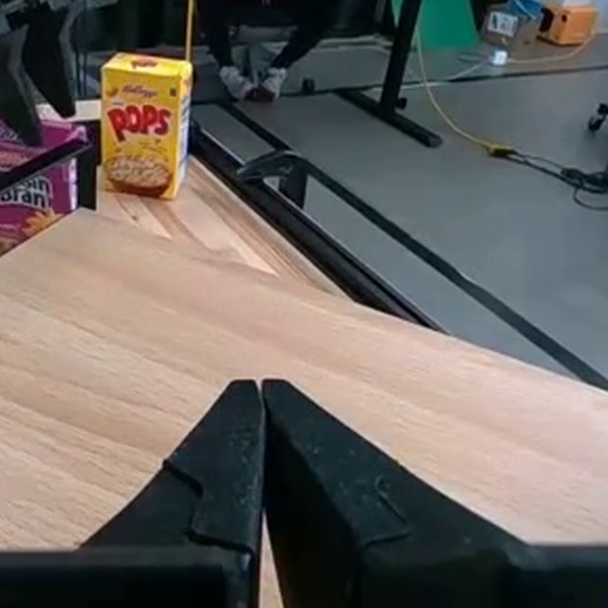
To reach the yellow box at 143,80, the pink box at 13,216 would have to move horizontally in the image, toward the right.
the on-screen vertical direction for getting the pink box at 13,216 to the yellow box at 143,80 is up
